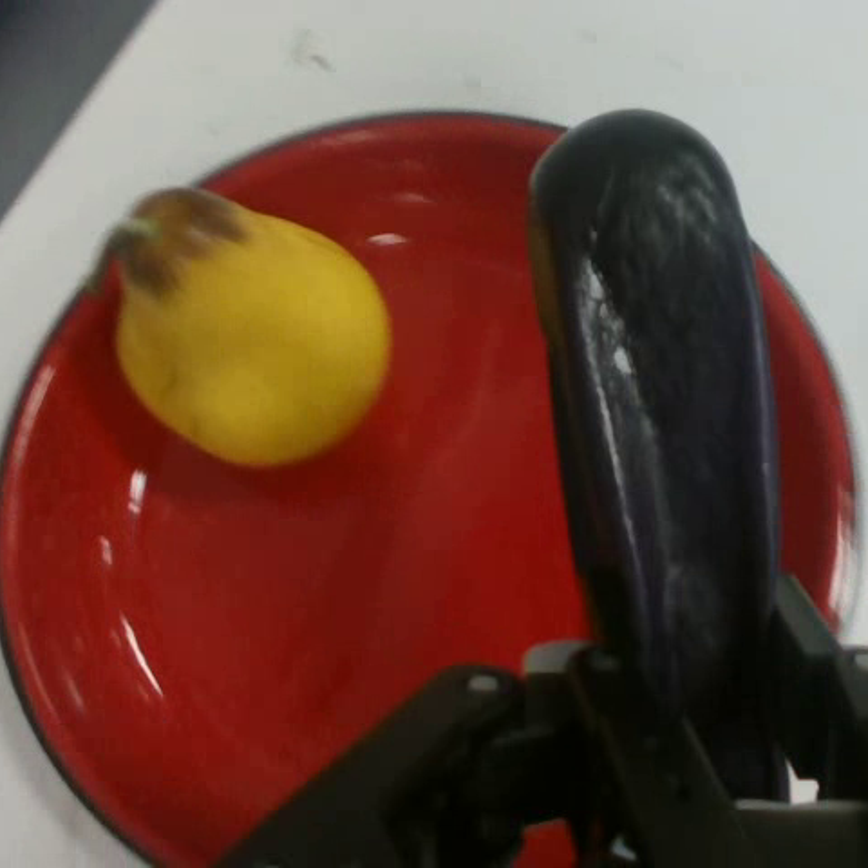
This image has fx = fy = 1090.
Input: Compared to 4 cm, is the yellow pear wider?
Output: Yes
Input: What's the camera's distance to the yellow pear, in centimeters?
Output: 28.9 cm
